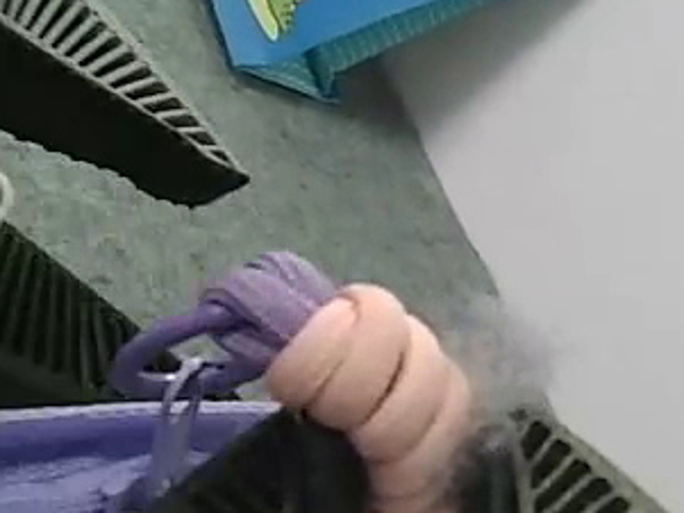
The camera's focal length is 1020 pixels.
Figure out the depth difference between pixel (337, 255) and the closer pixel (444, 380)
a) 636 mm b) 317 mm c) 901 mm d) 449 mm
d

